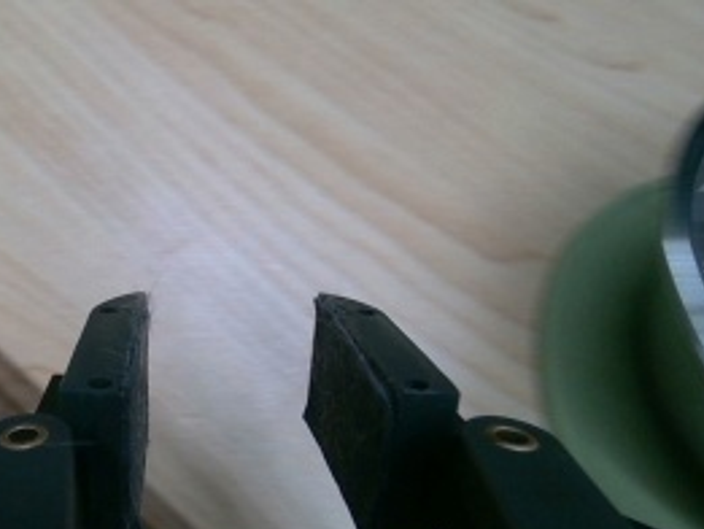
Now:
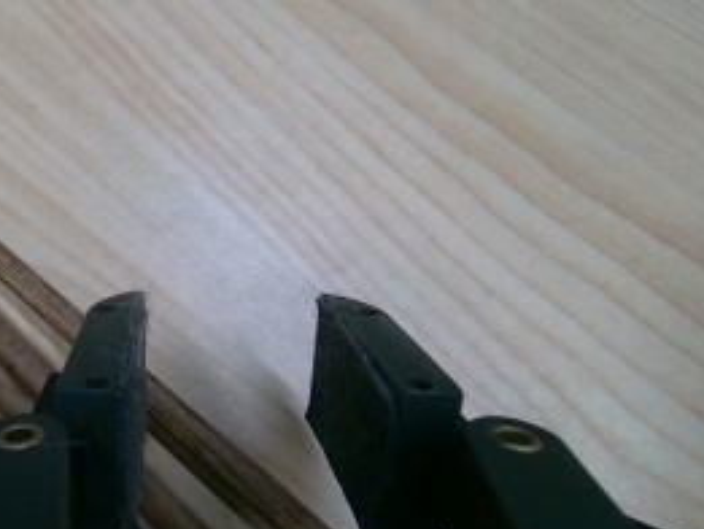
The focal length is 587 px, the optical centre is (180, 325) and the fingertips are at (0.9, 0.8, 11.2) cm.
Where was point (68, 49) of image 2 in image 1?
out of view
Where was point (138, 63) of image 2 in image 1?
[18, 95]
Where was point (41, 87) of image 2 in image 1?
out of view
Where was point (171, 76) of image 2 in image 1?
[44, 106]
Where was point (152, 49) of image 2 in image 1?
[30, 84]
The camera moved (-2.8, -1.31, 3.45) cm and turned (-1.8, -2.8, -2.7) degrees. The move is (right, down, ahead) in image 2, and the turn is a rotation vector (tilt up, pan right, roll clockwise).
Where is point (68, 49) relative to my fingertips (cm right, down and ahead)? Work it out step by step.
Same point in image 1: out of view, so can't triangulate
Estimated depth ~ 15.1 cm
Right of the camera = (x - centre x) * depth / focal length = (68 - 180) * 15.1 / 587 = -2.9 cm
Down from the camera = (y - centre y) * depth / focal length = (49 - 325) * 15.1 / 587 = -7.1 cm
Offset = (right, down, depth) - fingertips = (-2.9, -7.1, 15.1) - (0.9, 0.8, 11.2) = (-3.8, -7.9, 3.9) cm
Between the fingers? no
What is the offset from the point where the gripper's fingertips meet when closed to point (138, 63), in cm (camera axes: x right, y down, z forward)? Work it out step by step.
Same point in image 1: (18, 95)
Lens distortion: small
Corrected for the turn = (18, 95) rotated by (1.8, 2.8, 2.7) degrees = (58, 70)
Parallax in x = 58 - 138 = -80 px
Pixels from centre = 58 - 180 = -122 px
Depth = (focal length * move right - pixels from centre * move ahead) / parallax = (587 * (-2.8) - (-122) * 3.45) / (-80) = (-1643.6 - (-420.9)) / (-80) = -1222.7 / (-80) = 15.3 cm
Right of the camera = (x - centre x) * depth / focal length = (138 - 180) * 15.3 / 587 = -1.1 cm
Down from the camera = (y - centre y) * depth / focal length = (63 - 325) * 15.3 / 587 = -6.8 cm
Offset = (right, down, depth) - fingertips = (-1.1, -6.8, 15.3) - (0.9, 0.8, 11.2) = (-2.0, -7.6, 4.1) cm
Between the fingers? no
